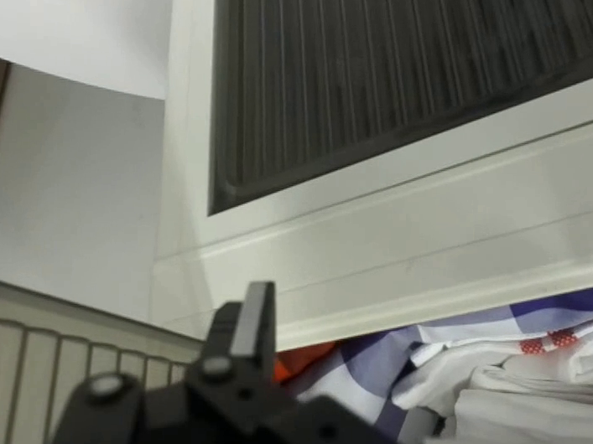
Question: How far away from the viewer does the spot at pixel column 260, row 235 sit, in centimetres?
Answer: Around 26.2 centimetres.

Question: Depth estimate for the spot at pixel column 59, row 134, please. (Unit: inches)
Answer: Around 39.6 inches.

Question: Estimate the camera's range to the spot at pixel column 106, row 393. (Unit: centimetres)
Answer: Around 10.4 centimetres.

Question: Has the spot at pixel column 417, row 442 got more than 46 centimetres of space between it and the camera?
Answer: No.

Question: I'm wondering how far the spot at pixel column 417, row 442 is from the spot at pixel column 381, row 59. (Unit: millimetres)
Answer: Around 207 millimetres.

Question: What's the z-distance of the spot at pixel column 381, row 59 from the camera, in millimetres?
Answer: Around 262 millimetres.

